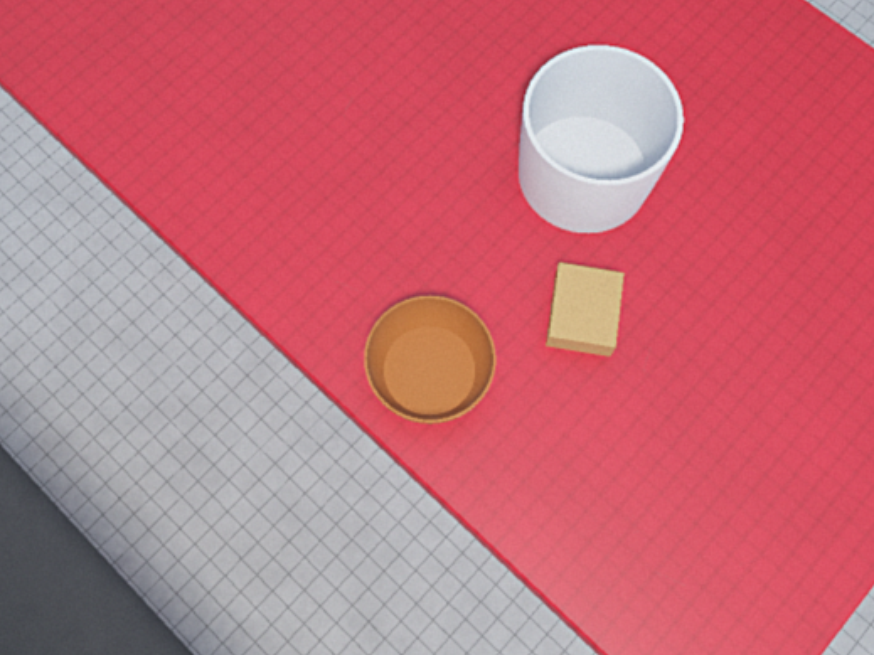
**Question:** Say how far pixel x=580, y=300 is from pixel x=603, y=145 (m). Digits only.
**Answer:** 0.161

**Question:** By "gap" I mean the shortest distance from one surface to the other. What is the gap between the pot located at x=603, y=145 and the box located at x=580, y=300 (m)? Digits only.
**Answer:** 0.040

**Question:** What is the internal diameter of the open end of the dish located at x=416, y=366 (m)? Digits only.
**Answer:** 0.101

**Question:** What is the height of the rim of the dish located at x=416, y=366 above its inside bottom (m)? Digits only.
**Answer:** 0.035

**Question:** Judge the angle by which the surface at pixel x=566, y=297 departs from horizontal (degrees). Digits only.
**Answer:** 0

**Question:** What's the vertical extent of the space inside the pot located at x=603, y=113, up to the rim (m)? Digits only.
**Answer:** 0.102

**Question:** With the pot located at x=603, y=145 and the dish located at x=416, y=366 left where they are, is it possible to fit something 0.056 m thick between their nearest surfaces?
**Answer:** yes

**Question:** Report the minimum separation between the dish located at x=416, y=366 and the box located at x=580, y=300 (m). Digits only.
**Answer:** 0.048

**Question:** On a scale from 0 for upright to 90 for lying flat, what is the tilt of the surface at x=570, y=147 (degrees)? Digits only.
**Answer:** 90

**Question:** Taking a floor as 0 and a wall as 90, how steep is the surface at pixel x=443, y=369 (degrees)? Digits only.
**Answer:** 0

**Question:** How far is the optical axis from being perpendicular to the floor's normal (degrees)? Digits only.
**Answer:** 72

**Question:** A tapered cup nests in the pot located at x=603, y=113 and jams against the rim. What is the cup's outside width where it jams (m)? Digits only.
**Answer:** 0.119

